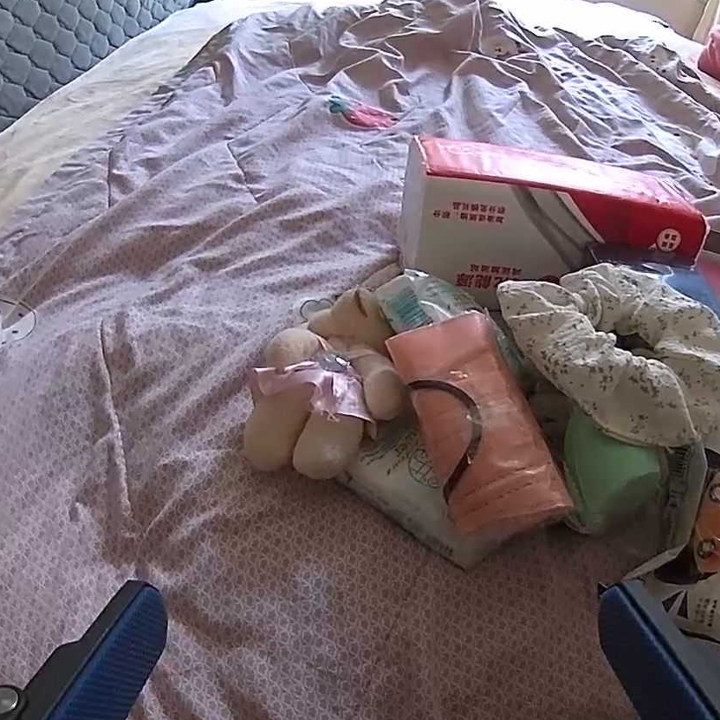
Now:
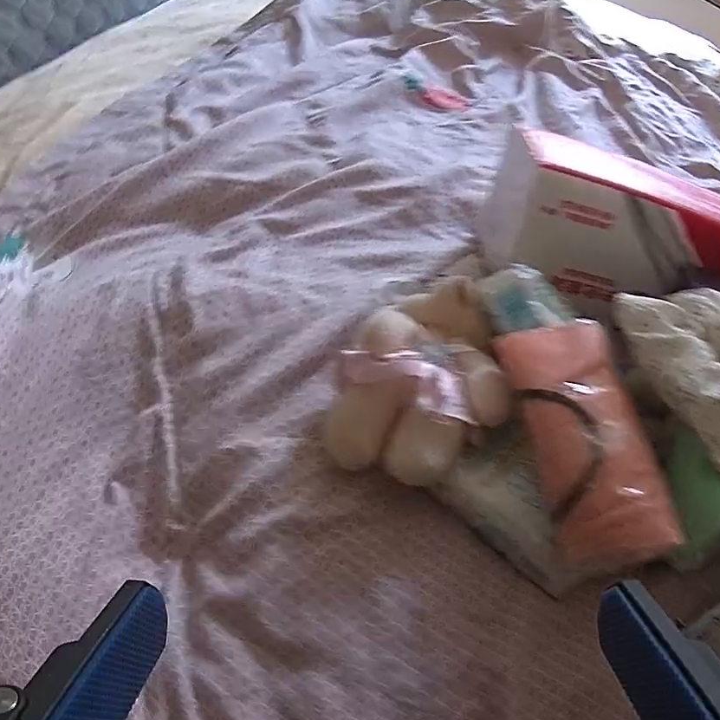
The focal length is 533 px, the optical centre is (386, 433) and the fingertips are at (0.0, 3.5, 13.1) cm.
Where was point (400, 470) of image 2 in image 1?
[304, 466]
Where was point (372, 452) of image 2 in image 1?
[282, 454]
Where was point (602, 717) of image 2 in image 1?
[526, 682]
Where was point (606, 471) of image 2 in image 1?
[486, 447]
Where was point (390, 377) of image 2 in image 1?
[290, 386]
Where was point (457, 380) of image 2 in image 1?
[353, 382]
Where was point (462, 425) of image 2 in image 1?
[359, 421]
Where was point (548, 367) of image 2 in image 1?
[431, 360]
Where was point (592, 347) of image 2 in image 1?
[474, 335]
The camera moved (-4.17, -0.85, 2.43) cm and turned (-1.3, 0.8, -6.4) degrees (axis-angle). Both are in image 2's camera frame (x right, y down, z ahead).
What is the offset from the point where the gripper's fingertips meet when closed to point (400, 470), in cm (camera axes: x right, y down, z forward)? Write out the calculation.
Match in image 1: (304, 466)
Lens distortion: small
Corrected for the turn = (304, 466) rotated by (1.3, -0.8, 6.4) degrees = (294, 444)
Disparity in x = 294 - 400 = -106 px
Pixels from centre = 294 - 386 = -92 px
Depth = (focal length * move right - pixels from centre * move ahead) / disparity = (533 * (-4.17) - (-92) * 2.43) / (-106) = (-2222.61 - (-223.56)) / (-106) = -1999.05 / (-106) = 18.9 cm
Right of the camera = (x - centre x) * depth / focal length = (400 - 386) * 18.9 / 533 = 0.5 cm
Down from the camera = (y - centre y) * depth / focal length = (470 - 433) * 18.9 / 533 = 1.3 cm
From the fingertips = (right, down, depth) - fingertips = (0.5, 1.3, 18.9) - (0.0, 3.5, 13.1) = (0.5, -2.2, 5.8) cm
Between the fingers? no
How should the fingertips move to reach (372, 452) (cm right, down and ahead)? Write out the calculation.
Match in image 1: (282, 454)
Lens distortion: small
Corrected for the turn = (282, 454) rotated by (1.3, -0.8, 6.4) degrees = (273, 430)
Disparity in x = 273 - 372 = -99 px
Pixels from centre = 273 - 386 = -113 px
Depth = (focal length * move right - pixels from centre * move ahead) / disparity = (533 * (-4.17) - (-113) * 2.43) / (-99) = (-2222.61 - (-274.59)) / (-99) = -1948.02 / (-99) = 19.7 cm
Right of the camera = (x - centre x) * depth / focal length = (372 - 386) * 19.7 / 533 = -0.5 cm
Down from the camera = (y - centre y) * depth / focal length = (452 - 433) * 19.7 / 533 = 0.7 cm
From the fingertips = (right, down, depth) - fingertips = (-0.5, 0.7, 19.7) - (0.0, 3.5, 13.1) = (-0.5, -2.8, 6.6) cm
Between the fingers? no
